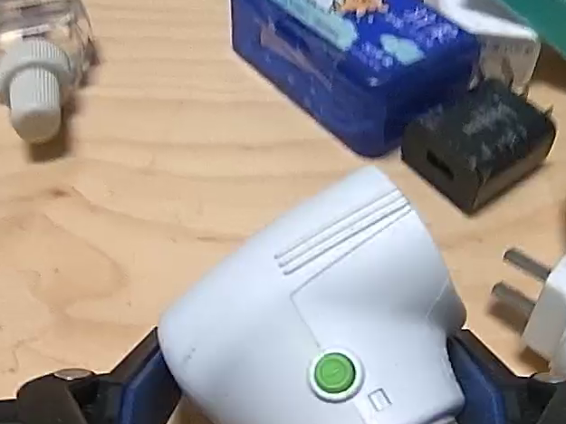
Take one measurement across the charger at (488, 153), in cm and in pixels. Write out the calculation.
Physical size ~ 3.2 cm
Opposite edges: (452, 101), (512, 187)
Apparent size = sqrt((512 - 452)**2 + (187 - 101)**2) = 105 px
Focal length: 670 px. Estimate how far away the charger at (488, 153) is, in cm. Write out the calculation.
Distance = focal length * physical size / apparent size = 670 * 3.2 / 105 = 20.4 cm
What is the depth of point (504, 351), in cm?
16.5
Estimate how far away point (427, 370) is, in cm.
11.3
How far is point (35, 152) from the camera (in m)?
0.196
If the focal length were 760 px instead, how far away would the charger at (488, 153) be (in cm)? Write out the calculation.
Distance = focal length * physical size / apparent size = 760 * 3.2 / 105 = 23.2 cm
